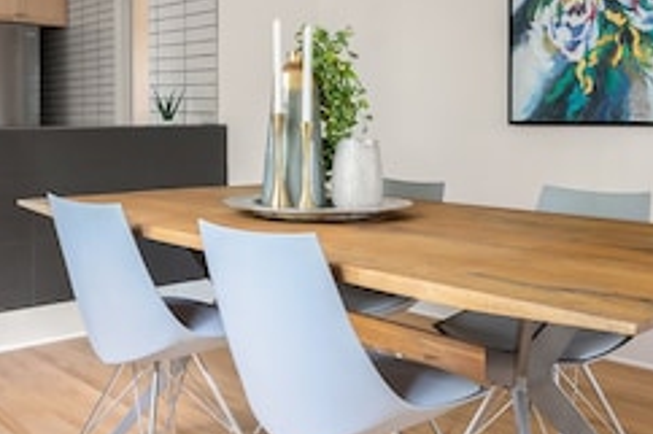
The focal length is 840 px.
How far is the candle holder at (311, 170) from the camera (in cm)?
200.4
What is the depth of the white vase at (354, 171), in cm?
201.0
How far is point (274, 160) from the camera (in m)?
2.031
